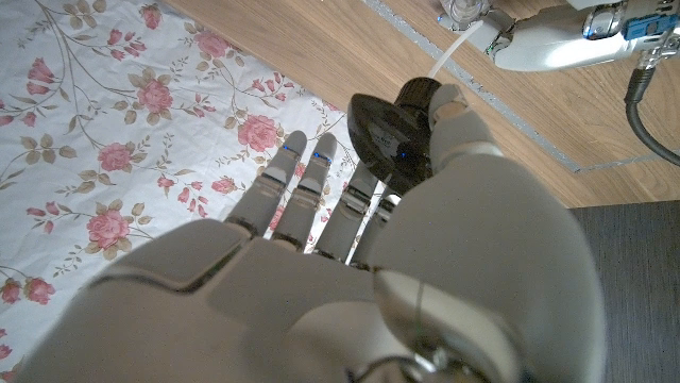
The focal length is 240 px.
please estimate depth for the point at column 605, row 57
0.221 m
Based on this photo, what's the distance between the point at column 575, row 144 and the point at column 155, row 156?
0.838 m
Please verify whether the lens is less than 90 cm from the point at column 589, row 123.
yes
